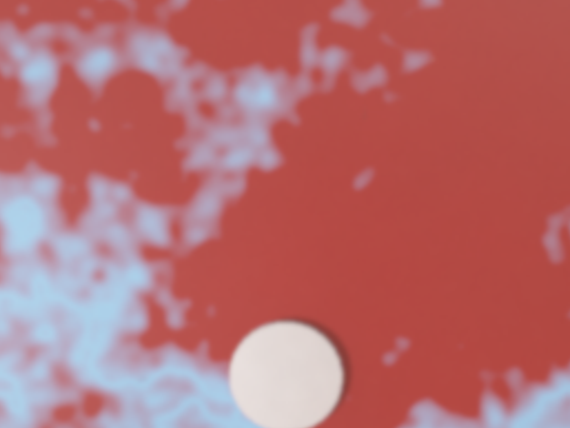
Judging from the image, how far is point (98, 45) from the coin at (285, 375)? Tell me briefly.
My estimate is 8.3cm.
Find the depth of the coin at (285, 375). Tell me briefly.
Roughly 22.9cm from the viewpoint.
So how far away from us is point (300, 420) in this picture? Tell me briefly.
23.0cm or so.
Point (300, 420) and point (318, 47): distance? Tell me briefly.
It comes to 8.2cm.
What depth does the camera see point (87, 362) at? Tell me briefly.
It's roughly 23.3cm from the lens.
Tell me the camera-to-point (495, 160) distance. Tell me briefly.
The camera is 22.4cm from point (495, 160).
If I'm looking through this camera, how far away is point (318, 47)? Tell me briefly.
22.4cm, roughly.
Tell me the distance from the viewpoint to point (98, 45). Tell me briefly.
Somewhere near 22.7cm.
